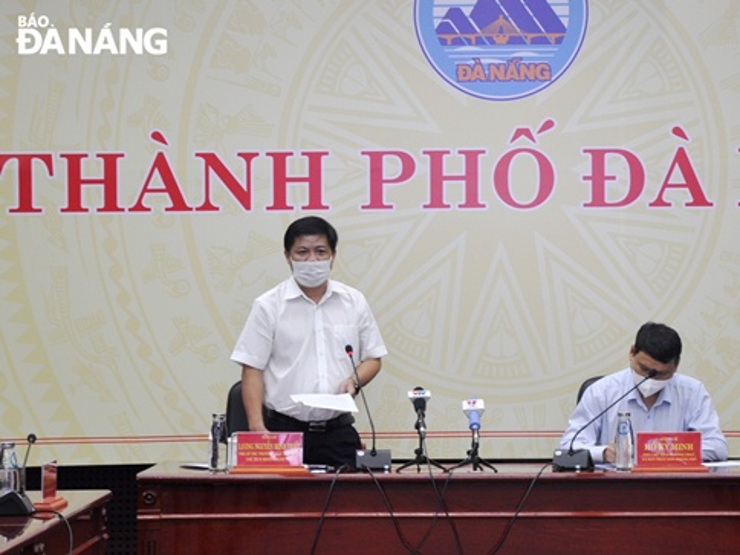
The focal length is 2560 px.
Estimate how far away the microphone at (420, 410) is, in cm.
756.6
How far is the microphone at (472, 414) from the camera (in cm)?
758.5
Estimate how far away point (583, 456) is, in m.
7.341
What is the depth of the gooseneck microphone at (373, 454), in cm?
734.1
